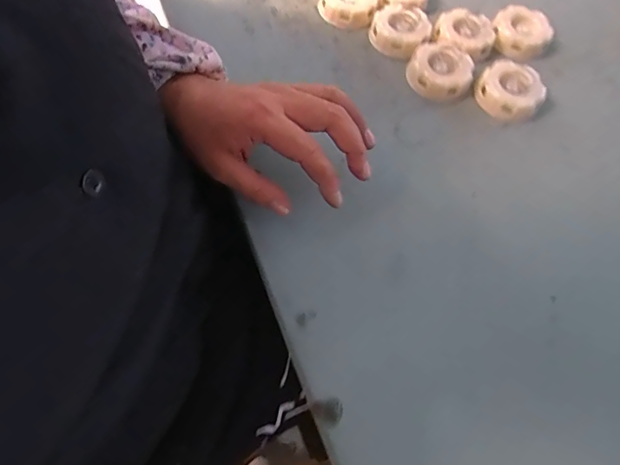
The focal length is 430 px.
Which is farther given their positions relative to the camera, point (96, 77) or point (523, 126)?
point (523, 126)

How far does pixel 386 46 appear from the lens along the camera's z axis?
0.441 meters

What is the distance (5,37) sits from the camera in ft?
0.575

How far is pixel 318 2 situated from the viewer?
467 mm

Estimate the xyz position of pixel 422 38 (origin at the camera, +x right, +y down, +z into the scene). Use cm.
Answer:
(11.4, -19.5, 43.6)

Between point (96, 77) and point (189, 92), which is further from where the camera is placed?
point (189, 92)

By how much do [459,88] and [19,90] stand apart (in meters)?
0.362

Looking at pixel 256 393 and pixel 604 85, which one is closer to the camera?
pixel 256 393

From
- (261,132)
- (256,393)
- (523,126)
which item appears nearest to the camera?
(261,132)

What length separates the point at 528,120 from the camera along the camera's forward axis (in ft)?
1.368

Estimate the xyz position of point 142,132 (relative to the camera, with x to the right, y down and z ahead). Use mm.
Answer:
(-92, -55, 239)

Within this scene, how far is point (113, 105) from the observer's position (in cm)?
22.2

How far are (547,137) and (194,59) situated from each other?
0.335 metres

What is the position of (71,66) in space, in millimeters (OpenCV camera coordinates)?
(-112, -78, 203)

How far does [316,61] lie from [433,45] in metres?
0.117

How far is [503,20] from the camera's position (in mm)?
462

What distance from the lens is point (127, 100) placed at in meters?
0.234

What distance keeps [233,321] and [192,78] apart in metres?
0.189

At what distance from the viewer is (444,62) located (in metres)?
0.420

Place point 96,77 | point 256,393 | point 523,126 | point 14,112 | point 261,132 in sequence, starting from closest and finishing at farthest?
point 14,112
point 96,77
point 261,132
point 256,393
point 523,126

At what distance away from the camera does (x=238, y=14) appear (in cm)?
45.8

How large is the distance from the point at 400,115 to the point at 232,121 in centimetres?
18.5

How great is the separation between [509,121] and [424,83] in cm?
8.7
